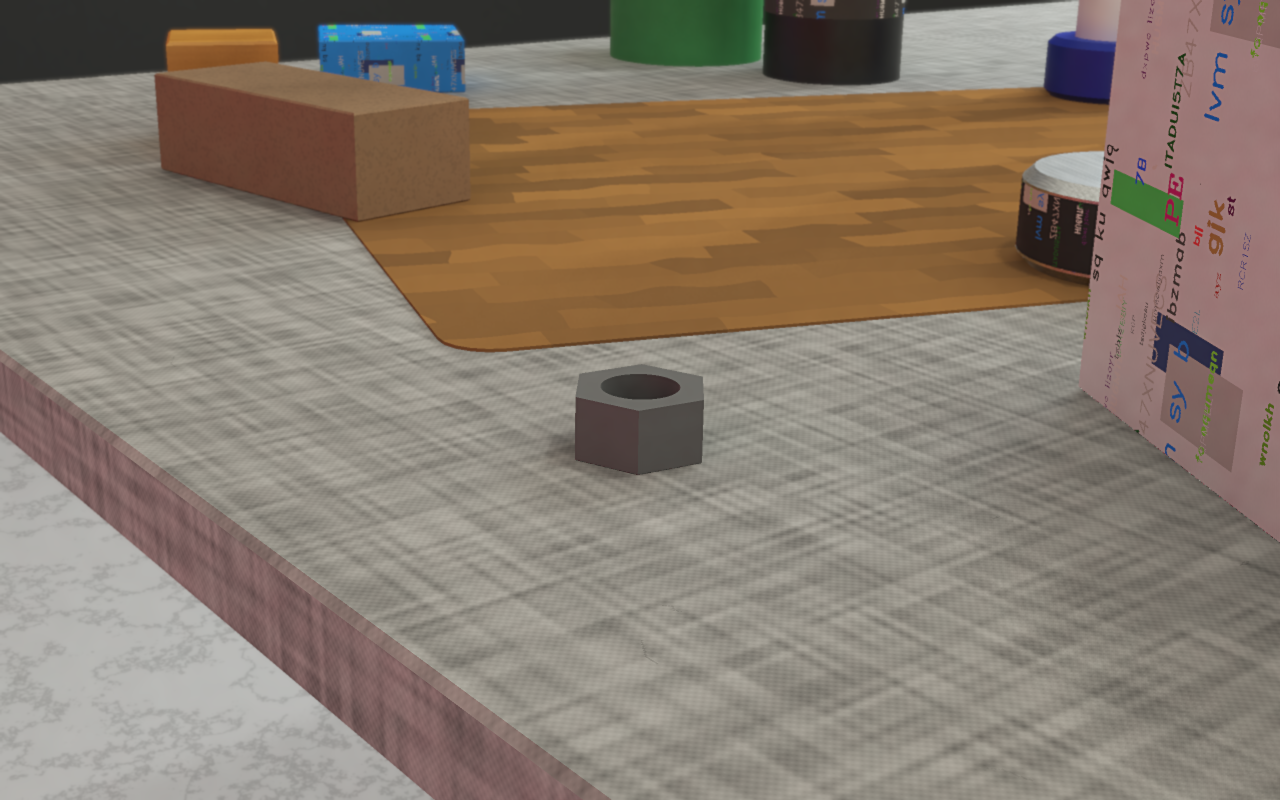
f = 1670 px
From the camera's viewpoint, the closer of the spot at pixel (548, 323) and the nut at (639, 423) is the nut at (639, 423).
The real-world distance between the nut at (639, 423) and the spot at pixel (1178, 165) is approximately 15.0 centimeters.
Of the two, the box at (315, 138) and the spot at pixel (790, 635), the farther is the box at (315, 138).
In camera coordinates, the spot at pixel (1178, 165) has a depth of 41.8 centimeters.
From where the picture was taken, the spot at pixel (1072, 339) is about 52.8 centimeters away.
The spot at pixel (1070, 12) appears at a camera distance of 146.4 centimeters.
